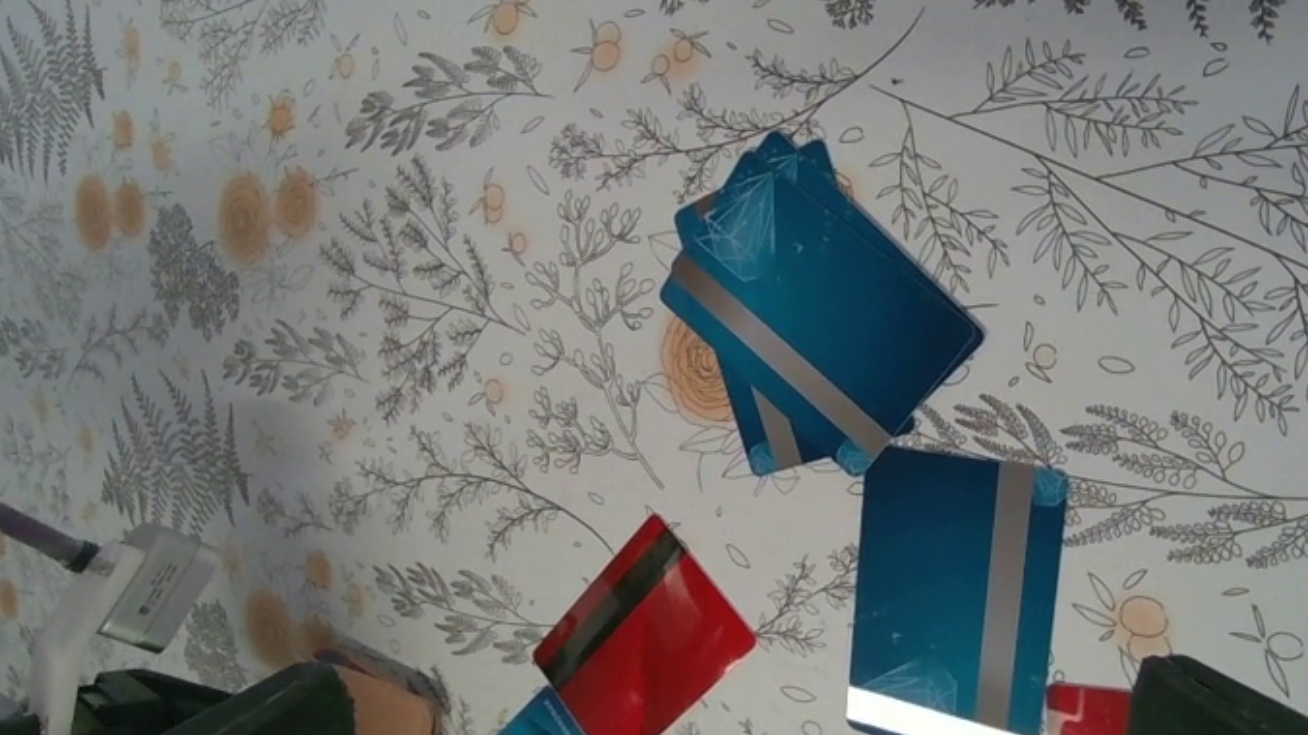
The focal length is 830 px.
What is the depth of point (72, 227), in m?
0.463
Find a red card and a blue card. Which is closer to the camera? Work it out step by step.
Red card: at (647, 641), depth ≈ 28.0 cm
Blue card: at (960, 515), depth ≈ 22.1 cm
Depths: 22.1 < 28.0
Answer: blue card
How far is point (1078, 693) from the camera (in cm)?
21.0
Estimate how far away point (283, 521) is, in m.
0.385
